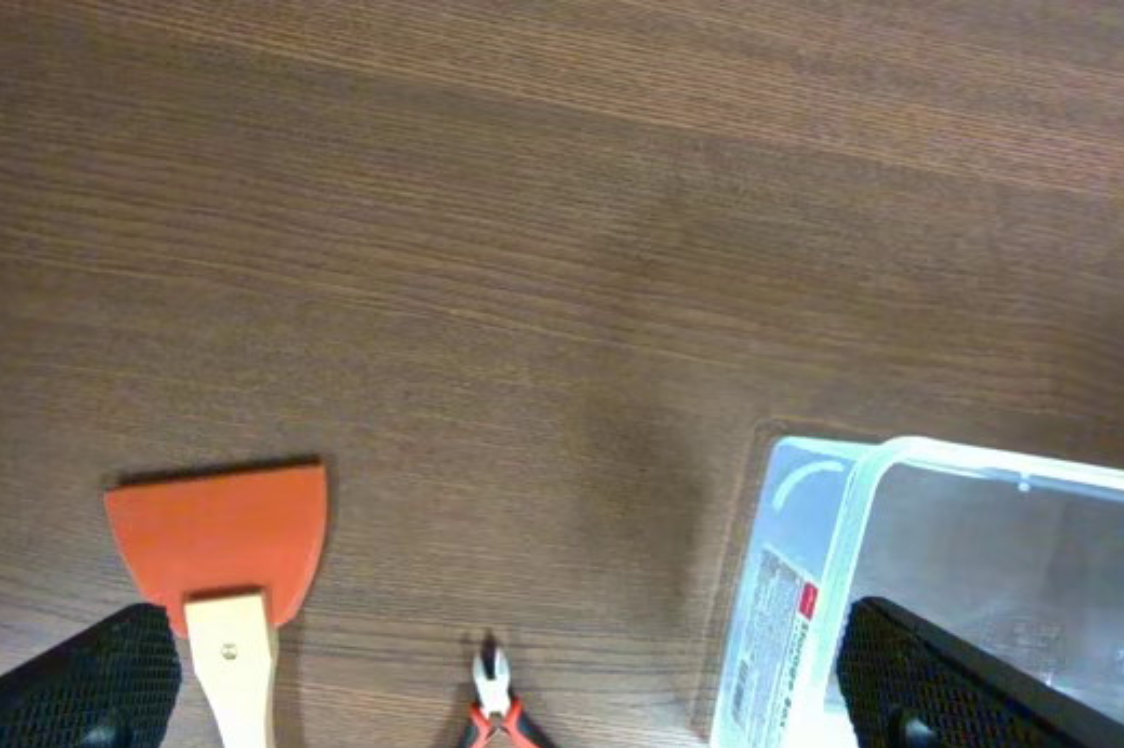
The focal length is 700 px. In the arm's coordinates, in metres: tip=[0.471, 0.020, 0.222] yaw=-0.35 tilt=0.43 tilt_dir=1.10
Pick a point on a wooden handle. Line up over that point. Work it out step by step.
Wooden handle: at (225, 619)
Spot straight below the gripper: (485, 447)
Offset right in the image ≈ -0.114 m
Offset up in the image ≈ -0.075 m
Image right, in the arm's axes = (cos(yaw), sin(yaw)) = (cos(-0.35), sin(-0.35)) = (0.939, -0.343)
Image up, in the arm's axes = (-sin(yaw), cos(yaw)) = (0.343, 0.939)
Move = offset right × image right + offset up × image up = -0.114 × (0.939, -0.343) + (-0.075) × (0.343, 0.939) = (-0.133, -0.031) m
Target = tip + move = (0.471, 0.020) + (-0.133, -0.031) = (0.338, -0.011) m
Length of the move = √((-0.133)² + (-0.031)²) = 0.137 m
Lined up already (within 0.02 m)? 0.137 ≥ 0.02, so no
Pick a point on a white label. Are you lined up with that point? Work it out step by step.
White label: at (783, 595)
Spot straight below the gripper: (485, 447)
Offset right in the image ≈ 0.117 m
Offset up in the image ≈ -0.052 m
Image right, in the arm's axes = (cos(yaw), sin(yaw)) = (cos(-0.35), sin(-0.35)) = (0.939, -0.343)
Image up, in the arm's axes = (-sin(yaw), cos(yaw)) = (0.343, 0.939)
Move = offset right × image right + offset up × image up = 0.117 × (0.939, -0.343) + (-0.052) × (0.343, 0.939) = (0.092, -0.089) m
Target = tip + move = (0.471, 0.020) + (0.092, -0.089) = (0.563, -0.069) m
Length of the move = √(0.092² + (-0.089)²) = 0.128 m
Lined up (within 0.02 m)? 0.128 ≥ 0.02, so no
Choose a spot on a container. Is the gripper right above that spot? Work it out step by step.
Container: at (1038, 550)
Spot straight below the gripper: (485, 447)
Offset right in the image ≈ 0.273 m
Offset up in the image ≈ -0.050 m
Image right, in the arm's axes = (cos(yaw), sin(yaw)) = (cos(-0.35), sin(-0.35)) = (0.939, -0.343)
Image up, in the arm's axes = (-sin(yaw), cos(yaw)) = (0.343, 0.939)
Move = offset right × image right + offset up × image up = 0.273 × (0.939, -0.343) + (-0.050) × (0.343, 0.939) = (0.239, -0.141) m
Target = tip + move = (0.471, 0.020) + (0.239, -0.141) = (0.710, -0.121) m
Length of the move = √(0.239² + (-0.141)²) = 0.277 m
Lined up (within 0.02 m)? 0.277 ≥ 0.02, so no
